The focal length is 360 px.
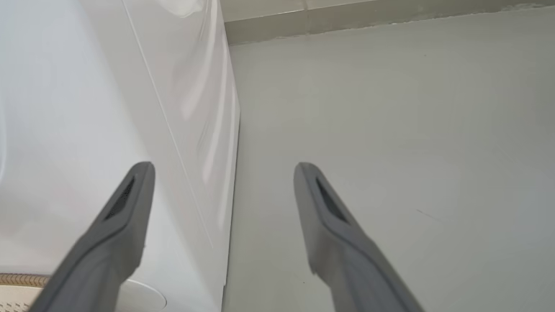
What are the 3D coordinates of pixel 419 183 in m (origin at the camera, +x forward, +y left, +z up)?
(0.591, -0.210, -0.039)

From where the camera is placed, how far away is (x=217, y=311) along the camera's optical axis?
429 millimetres

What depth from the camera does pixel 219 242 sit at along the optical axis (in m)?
0.464

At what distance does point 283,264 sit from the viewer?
510 mm

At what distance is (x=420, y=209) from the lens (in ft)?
1.826

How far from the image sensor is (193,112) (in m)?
0.368

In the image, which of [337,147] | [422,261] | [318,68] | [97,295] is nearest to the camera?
[97,295]

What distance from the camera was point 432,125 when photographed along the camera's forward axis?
0.677m

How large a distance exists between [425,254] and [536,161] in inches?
9.72

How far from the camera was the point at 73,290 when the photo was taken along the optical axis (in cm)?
6.1

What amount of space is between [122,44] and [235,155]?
43.1cm

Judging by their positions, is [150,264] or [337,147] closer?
[150,264]

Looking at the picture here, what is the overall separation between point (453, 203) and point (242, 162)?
12.82 inches

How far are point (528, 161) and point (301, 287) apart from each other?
1.297ft

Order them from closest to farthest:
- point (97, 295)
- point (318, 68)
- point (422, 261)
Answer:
1. point (97, 295)
2. point (422, 261)
3. point (318, 68)

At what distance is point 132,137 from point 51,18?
91 millimetres

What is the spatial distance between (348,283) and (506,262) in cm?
50.3

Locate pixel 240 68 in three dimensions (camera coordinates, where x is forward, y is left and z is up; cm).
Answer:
(87.0, 9.0, 21.8)

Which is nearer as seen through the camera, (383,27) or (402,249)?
(402,249)

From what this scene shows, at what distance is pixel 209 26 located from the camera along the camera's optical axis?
1.535 feet

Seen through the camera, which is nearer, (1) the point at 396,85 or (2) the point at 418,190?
(2) the point at 418,190

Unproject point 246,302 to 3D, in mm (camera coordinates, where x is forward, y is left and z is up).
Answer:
(477, 41, -186)

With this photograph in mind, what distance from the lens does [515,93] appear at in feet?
2.334
